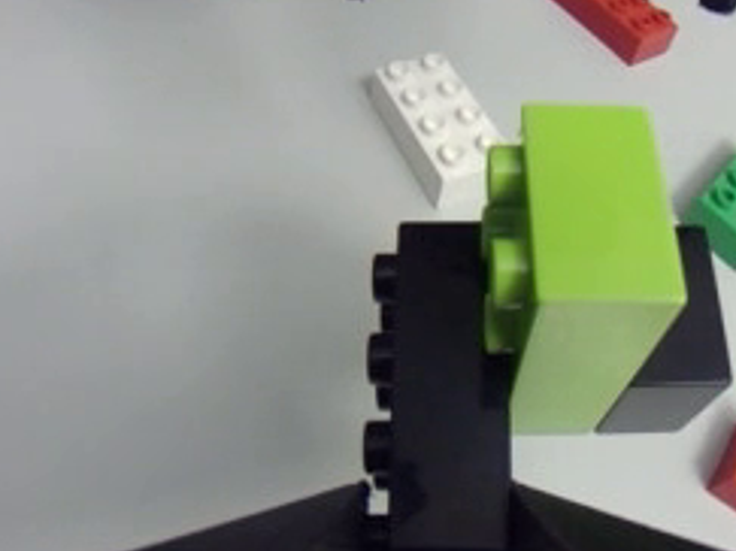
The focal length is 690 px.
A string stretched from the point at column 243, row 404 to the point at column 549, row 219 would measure 14.4 cm.
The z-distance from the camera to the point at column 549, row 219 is 9.9 cm.
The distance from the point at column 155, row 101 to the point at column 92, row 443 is 15.0 cm.
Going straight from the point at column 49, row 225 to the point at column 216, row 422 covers 10.7 cm.
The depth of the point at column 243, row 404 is 21.7 cm.
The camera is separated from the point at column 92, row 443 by 20.7 cm.
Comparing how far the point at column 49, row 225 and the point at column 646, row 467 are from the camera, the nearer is the point at column 646, row 467.
